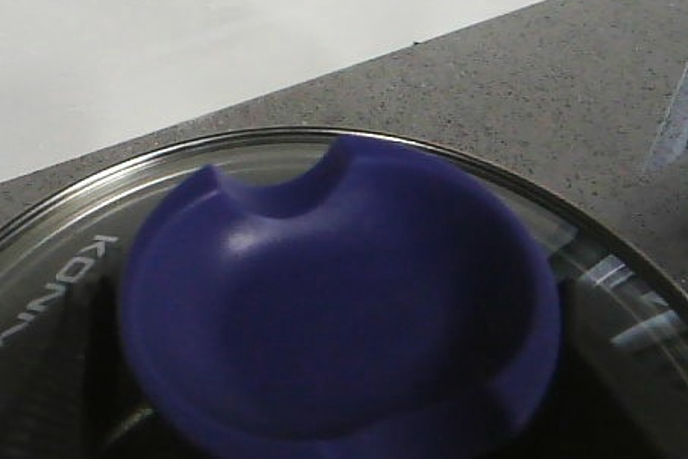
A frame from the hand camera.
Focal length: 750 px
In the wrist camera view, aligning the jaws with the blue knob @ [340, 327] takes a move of 0.4cm to the right and 0.4cm up.
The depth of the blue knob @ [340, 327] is 11.2cm.
